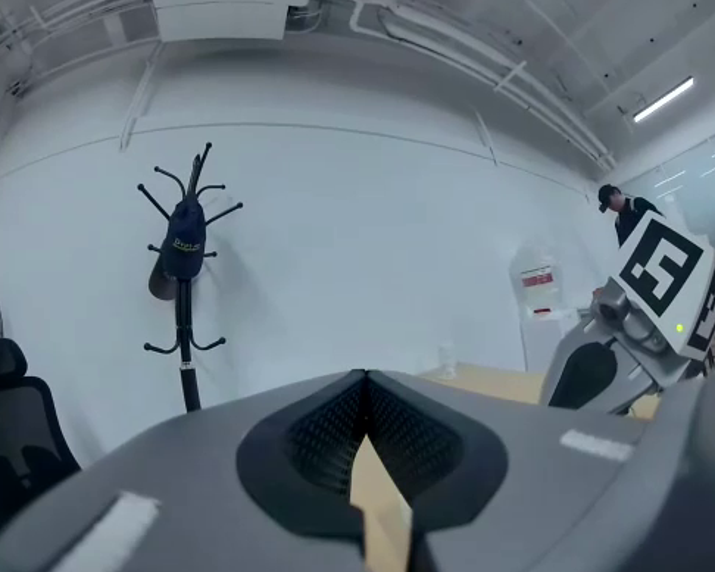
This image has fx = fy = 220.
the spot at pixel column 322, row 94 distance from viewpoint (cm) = 110.6
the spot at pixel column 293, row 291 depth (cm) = 88.4
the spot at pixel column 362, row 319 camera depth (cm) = 95.1
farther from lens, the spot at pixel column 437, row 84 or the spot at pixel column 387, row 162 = spot at pixel column 437, row 84
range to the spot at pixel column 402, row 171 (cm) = 115.2
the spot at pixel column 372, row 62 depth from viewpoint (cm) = 132.9
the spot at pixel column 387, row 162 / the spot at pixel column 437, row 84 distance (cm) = 135.0
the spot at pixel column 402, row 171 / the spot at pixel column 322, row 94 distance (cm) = 73.5
